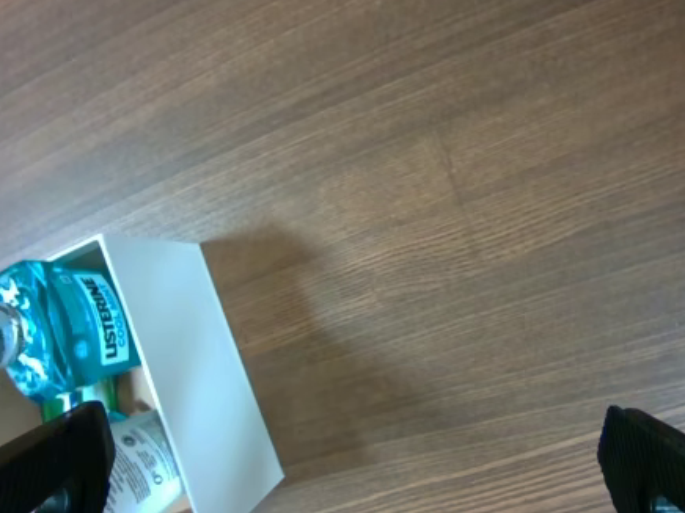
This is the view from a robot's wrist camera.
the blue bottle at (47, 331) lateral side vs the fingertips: Left
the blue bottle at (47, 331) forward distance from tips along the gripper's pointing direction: 5.7 in
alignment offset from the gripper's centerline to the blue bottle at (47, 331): 6.5 in left; 3.1 in down
